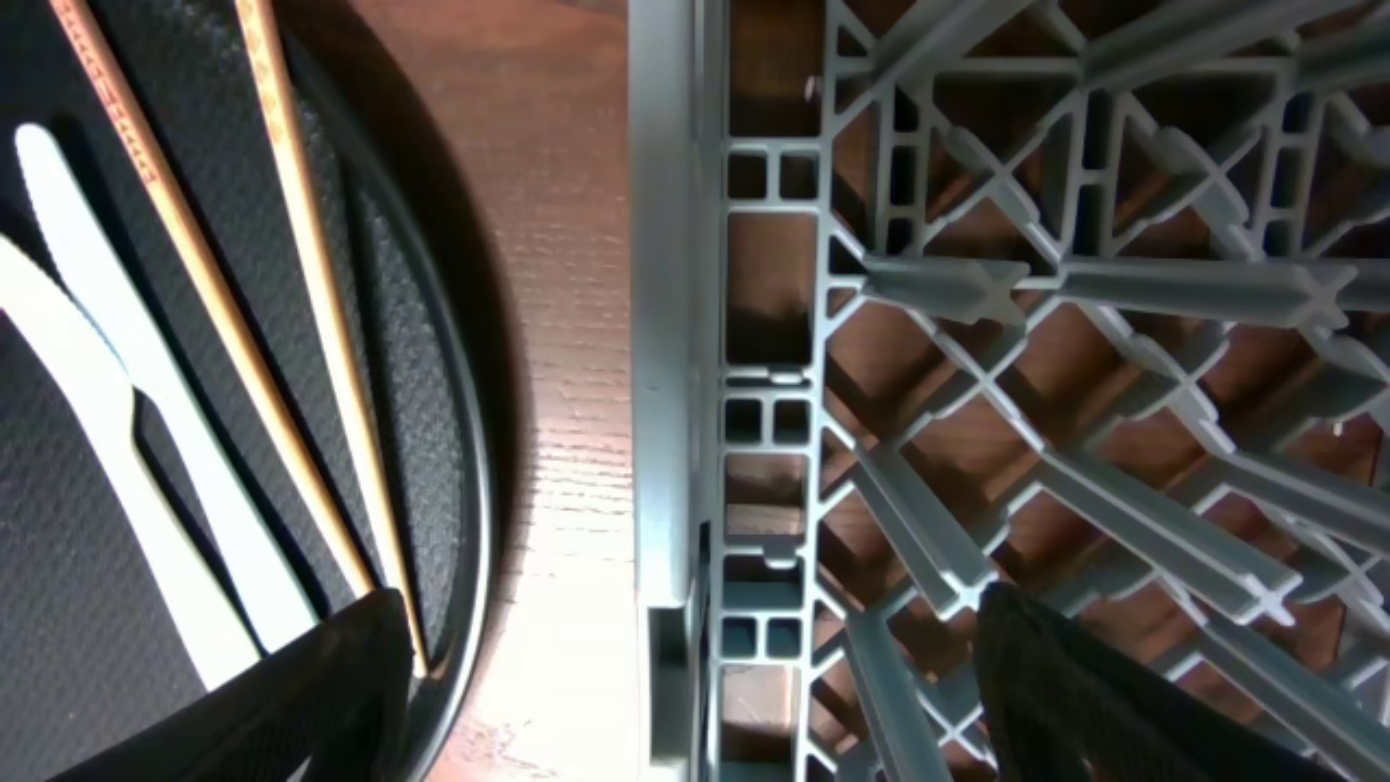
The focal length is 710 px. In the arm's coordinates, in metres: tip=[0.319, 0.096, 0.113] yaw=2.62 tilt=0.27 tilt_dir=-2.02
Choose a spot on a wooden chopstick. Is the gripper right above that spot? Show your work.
Wooden chopstick: pixel (90, 51)
Going straight down, the gripper lands at: (690, 582)
Offset right in the image ≈ -0.170 m
Offset up in the image ≈ 0.111 m
Image right, in the arm's axes = (cos(yaw), sin(yaw)) = (cos(2.62), sin(2.62)) = (-0.867, 0.498)
Image up, in the arm's axes = (-sin(yaw), cos(yaw)) = (-0.498, -0.867)
Move = offset right × image right + offset up × image up = -0.170 × (-0.867, 0.498) + 0.111 × (-0.498, -0.867) = (0.092, -0.181) m
Target = tip + move = (0.319, 0.096) + (0.092, -0.181) = (0.411, -0.085) m
Length of the move = √(0.092² + (-0.181)²) = 0.203 m
Lined up (within 0.02 m)? 0.203 ≥ 0.02, so no
